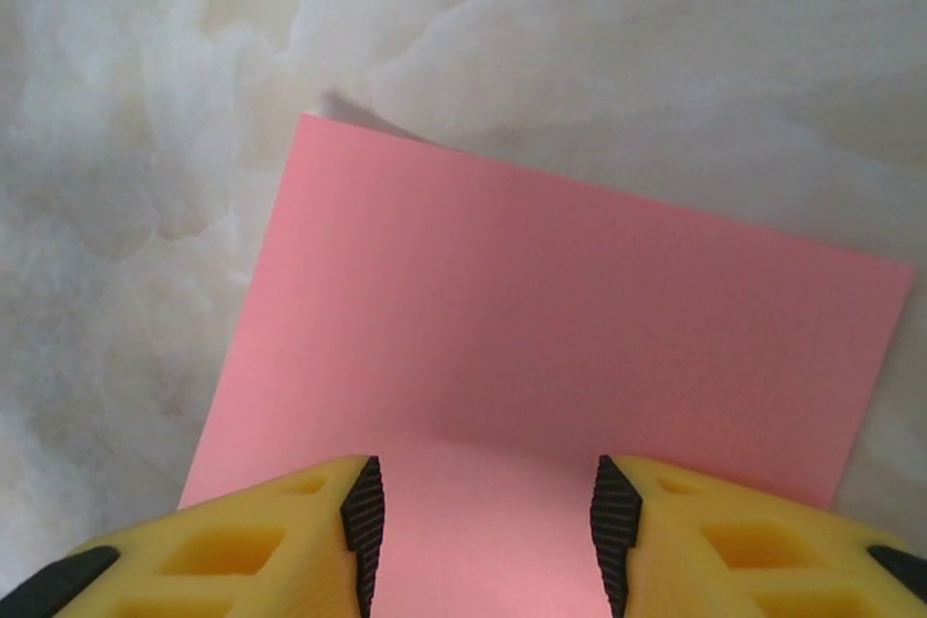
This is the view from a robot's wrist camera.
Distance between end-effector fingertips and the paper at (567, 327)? 27 mm
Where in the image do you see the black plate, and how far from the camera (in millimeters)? black plate not visible
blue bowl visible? nope
